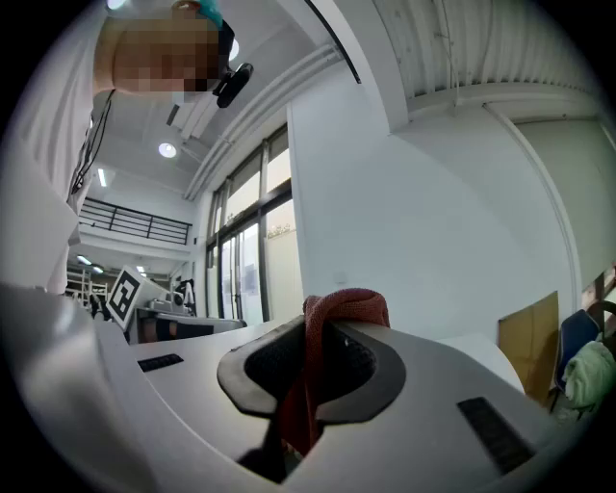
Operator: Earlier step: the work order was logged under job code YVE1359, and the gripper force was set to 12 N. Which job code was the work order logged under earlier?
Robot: YVE1359
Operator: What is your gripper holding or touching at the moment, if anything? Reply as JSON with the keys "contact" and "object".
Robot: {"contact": true, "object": "reddish cloth"}
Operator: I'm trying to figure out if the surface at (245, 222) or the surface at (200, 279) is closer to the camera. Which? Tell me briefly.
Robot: The surface at (245, 222) is closer to the camera.
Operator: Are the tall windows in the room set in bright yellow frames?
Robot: No, the window frames are dark.
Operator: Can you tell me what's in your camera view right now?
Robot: A fisheye view of a bright, white-walled room with tall windows, showing a dark gripper with a reddish cloth in front, a person with a blurred face at the upper left, and a chair with a pale green cloth at the right.
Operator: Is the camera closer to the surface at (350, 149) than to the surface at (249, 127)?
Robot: Yes.
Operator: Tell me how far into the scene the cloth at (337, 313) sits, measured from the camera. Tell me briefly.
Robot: Roughly 0.09m.
